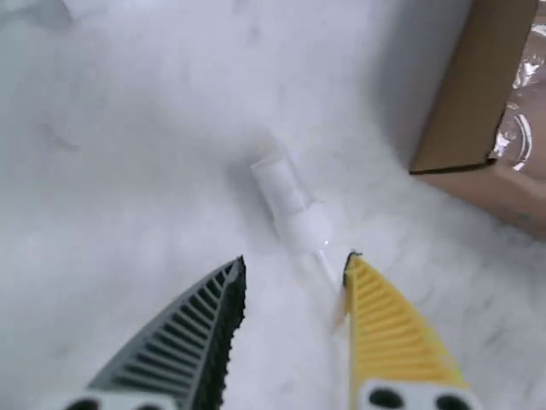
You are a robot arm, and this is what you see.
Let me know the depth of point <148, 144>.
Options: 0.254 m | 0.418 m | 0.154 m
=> 0.154 m
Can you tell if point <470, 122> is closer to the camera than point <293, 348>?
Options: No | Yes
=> Yes
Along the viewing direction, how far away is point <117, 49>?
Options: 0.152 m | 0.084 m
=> 0.152 m
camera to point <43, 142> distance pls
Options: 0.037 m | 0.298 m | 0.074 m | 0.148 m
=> 0.148 m
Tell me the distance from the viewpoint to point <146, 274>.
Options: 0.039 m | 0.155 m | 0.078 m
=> 0.155 m
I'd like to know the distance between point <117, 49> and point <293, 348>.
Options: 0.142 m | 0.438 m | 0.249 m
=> 0.142 m
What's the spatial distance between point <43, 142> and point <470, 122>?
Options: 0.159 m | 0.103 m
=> 0.159 m
